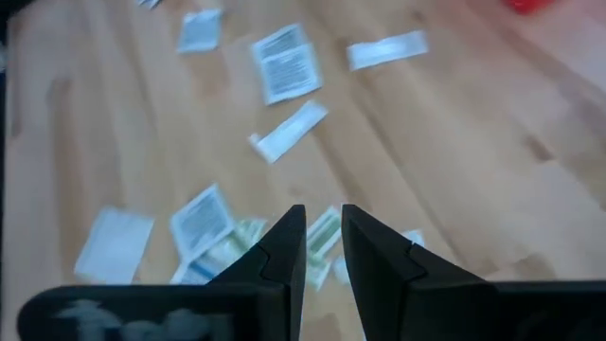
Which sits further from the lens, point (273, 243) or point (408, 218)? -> point (408, 218)
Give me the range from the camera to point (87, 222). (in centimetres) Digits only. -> 28.1
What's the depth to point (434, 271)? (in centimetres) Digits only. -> 6.4
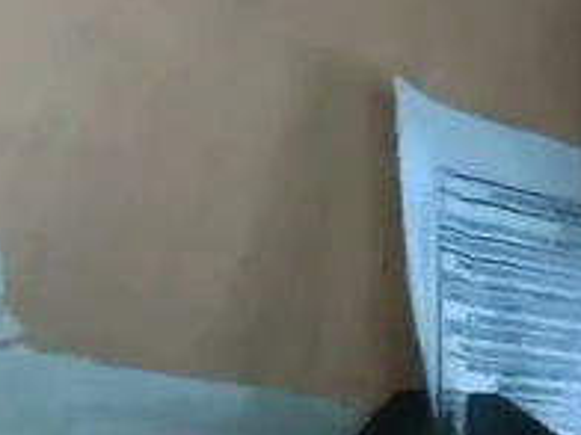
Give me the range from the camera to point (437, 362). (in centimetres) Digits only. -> 10.9
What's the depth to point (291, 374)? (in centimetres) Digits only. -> 10.1
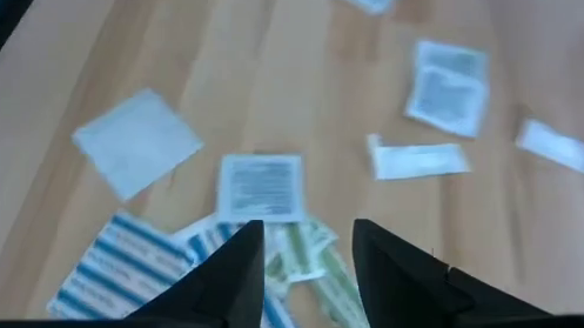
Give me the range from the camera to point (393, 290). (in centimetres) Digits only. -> 8.3
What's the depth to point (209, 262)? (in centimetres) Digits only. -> 7.8
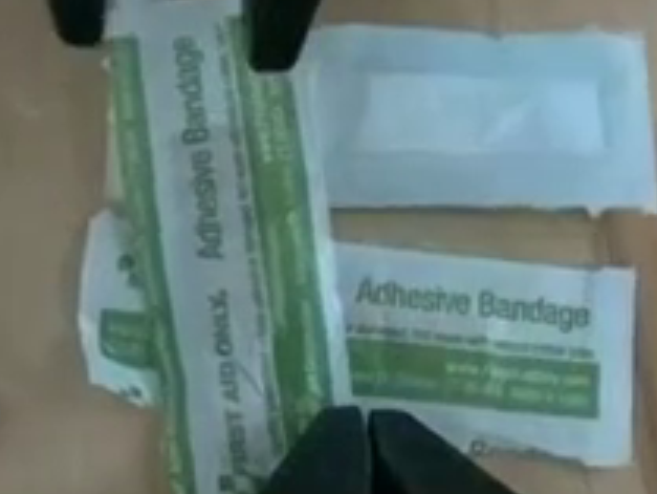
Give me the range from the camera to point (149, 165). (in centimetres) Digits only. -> 11.6
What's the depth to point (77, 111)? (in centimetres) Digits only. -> 11.7
